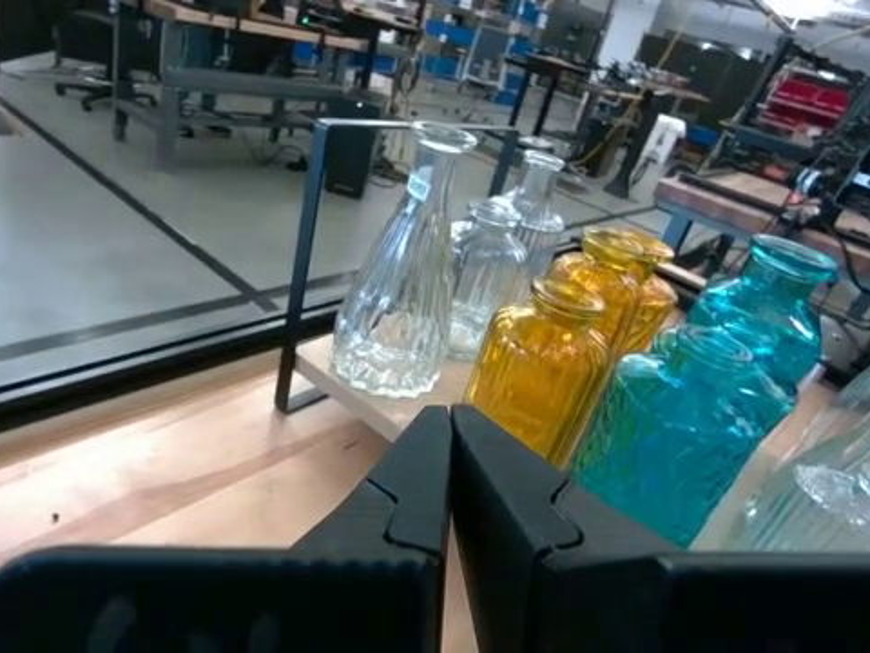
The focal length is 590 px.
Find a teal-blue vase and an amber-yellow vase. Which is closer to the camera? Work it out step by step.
Teal-blue vase: at (693, 405), depth: about 22.8 cm
Amber-yellow vase: at (544, 360), depth: about 26.9 cm
Comparison: 22.8 < 26.9
Closer: teal-blue vase
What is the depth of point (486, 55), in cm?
444.8
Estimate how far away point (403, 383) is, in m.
0.34
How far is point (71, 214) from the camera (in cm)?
248.4
